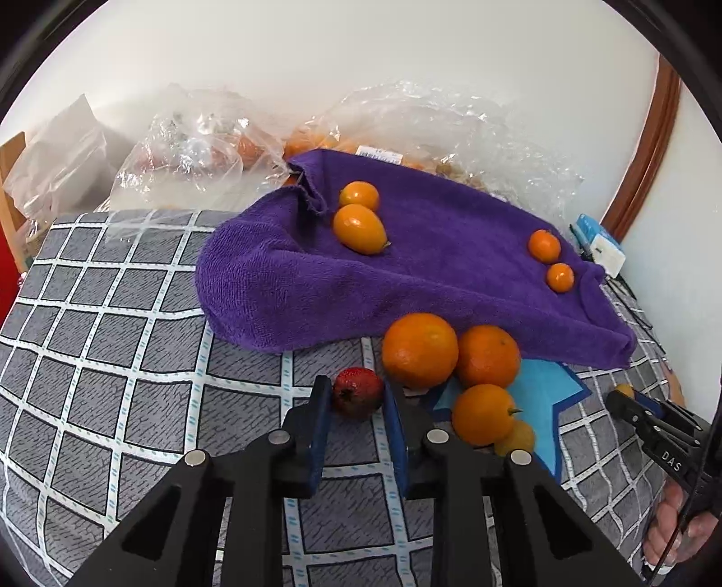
To fit around the oval orange fruit at pixel (419, 347), the fingers should spread 3.8 cm.
The red fruit at pixel (357, 396) has a depth from the camera of 11.2 cm.
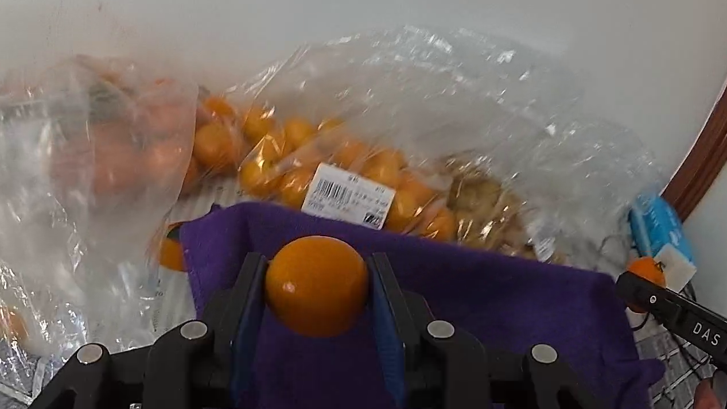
To fit around the small smooth orange fruit at pixel (316, 283), the fingers should spread 3.1 cm.
The small smooth orange fruit at pixel (316, 283) has a depth from the camera of 9.7 cm.
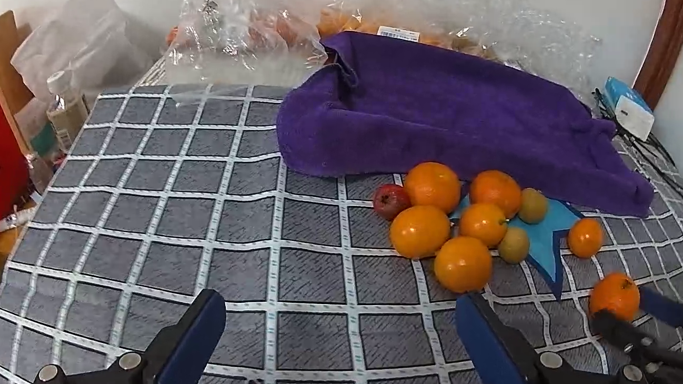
The purple cloth at pixel (394, 105) has a depth from the camera of 30.3 cm.
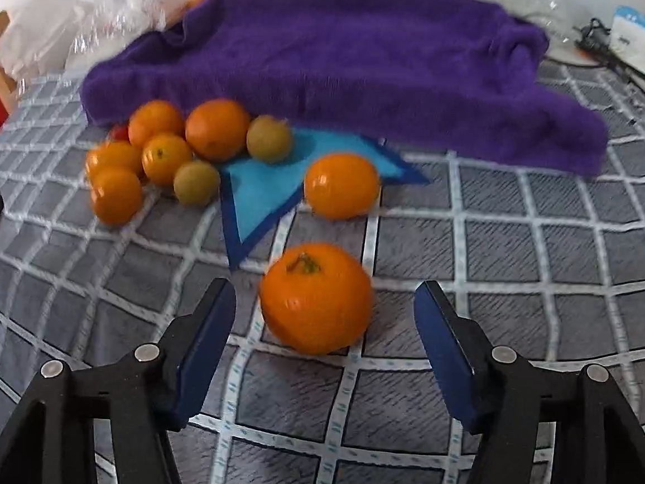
The plush purple towel at pixel (433, 70) has a depth from the camera of 24.3 cm.
